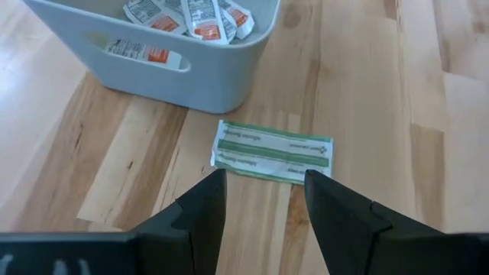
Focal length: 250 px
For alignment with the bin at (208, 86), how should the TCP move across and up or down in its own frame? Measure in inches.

Left: 1.3 inches and up: 1.3 inches

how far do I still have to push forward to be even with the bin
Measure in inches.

Around 2.4 inches

